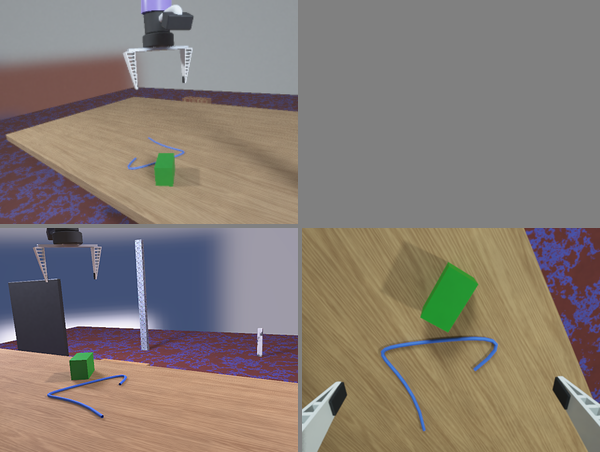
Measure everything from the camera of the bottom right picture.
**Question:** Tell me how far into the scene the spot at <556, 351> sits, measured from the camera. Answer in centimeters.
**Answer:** 38.3 cm.

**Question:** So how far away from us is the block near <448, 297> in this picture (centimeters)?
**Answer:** 29.3 cm.

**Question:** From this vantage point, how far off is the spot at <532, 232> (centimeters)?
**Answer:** 97.0 cm.

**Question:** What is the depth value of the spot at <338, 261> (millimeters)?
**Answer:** 317 mm.

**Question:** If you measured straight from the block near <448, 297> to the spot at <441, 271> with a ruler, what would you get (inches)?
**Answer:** 2.2 in.

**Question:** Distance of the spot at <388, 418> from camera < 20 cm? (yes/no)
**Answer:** No.

